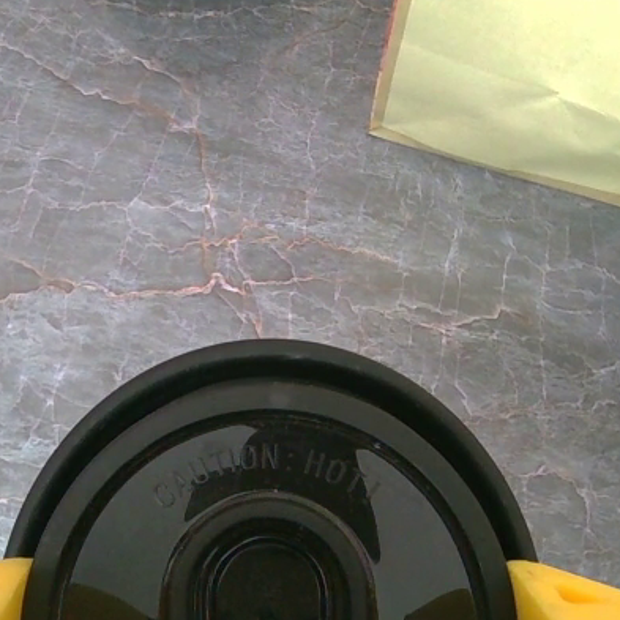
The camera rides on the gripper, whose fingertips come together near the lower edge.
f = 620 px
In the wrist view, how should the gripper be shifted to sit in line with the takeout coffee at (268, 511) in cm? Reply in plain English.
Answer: Needs 0.1 centimeters to the left and 1.8 centimeters up to point at the takeout coffee at (268, 511).
